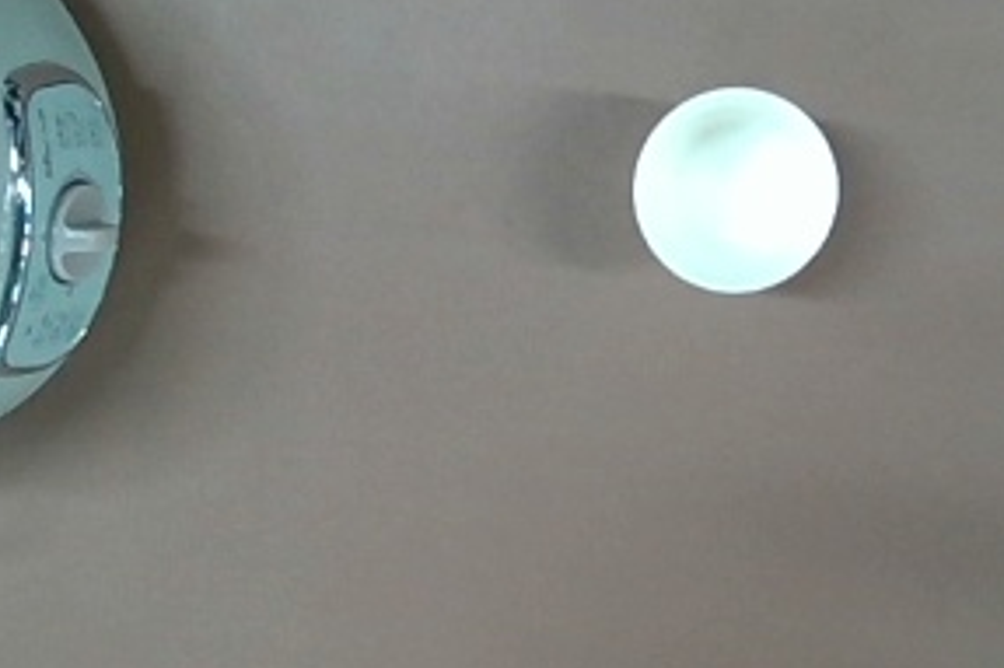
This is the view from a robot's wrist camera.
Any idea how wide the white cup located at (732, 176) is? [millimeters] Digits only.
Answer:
77
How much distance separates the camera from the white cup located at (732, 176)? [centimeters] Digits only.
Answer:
52.4
